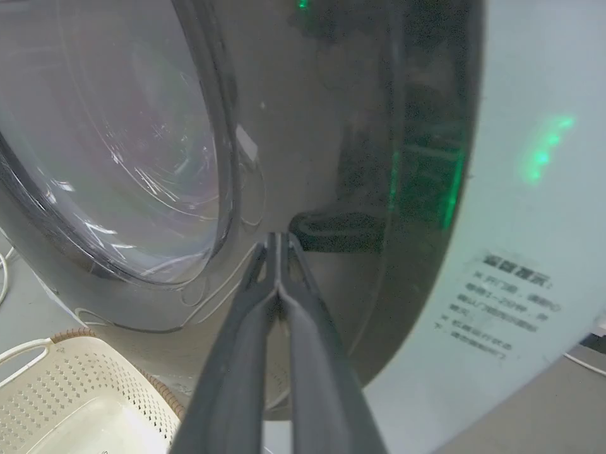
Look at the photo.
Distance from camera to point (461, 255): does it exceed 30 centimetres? no
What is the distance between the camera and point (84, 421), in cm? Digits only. 44.7
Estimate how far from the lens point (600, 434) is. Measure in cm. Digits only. 56.9
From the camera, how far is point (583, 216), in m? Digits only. 0.095
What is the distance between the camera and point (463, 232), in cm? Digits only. 11.4
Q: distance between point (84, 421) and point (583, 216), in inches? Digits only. 25.0
